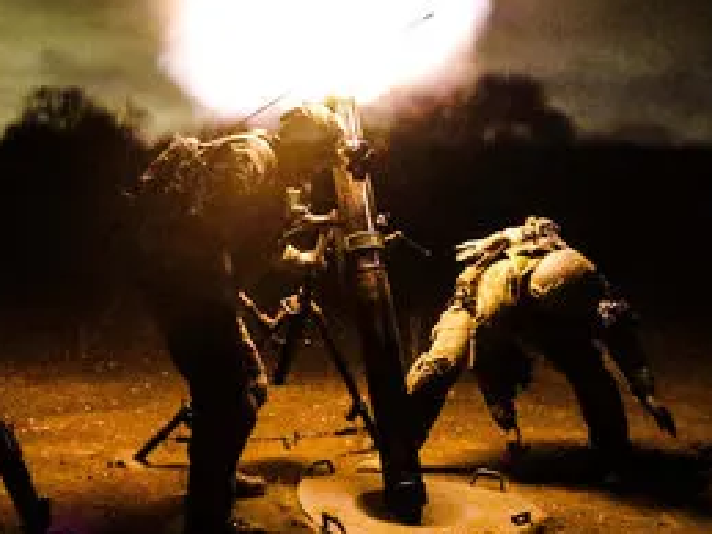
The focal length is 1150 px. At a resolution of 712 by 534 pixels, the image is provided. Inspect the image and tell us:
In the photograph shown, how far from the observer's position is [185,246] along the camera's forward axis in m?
7.58

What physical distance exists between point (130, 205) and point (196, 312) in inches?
34.7

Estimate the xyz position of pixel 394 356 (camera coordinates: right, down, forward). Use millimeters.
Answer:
(258, 623, 8112)

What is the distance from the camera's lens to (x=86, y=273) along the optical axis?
915 inches

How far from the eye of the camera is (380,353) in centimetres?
809

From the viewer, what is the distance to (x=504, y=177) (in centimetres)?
3894

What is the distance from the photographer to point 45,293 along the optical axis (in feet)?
68.8

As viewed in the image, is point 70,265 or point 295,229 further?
point 70,265

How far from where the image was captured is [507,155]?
141ft

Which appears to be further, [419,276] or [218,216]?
[419,276]

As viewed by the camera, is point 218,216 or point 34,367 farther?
point 34,367

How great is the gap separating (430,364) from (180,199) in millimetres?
2765

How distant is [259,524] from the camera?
8355mm

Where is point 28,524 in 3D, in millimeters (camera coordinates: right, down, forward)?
(-1591, 1253, 5486)

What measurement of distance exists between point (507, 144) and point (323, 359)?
2998cm

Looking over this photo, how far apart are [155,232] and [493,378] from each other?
3.48m

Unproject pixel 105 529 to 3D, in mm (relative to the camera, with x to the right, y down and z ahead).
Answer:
(-1789, 1878, 8114)

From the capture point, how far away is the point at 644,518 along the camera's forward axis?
8795 millimetres

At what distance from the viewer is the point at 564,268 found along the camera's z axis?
933 centimetres

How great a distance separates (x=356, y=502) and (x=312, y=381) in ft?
18.3

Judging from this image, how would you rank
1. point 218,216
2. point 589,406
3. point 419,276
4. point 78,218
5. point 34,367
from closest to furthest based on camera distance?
point 218,216, point 589,406, point 34,367, point 419,276, point 78,218

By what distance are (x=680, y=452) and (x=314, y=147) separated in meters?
4.91

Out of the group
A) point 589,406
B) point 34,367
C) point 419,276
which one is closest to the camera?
point 589,406
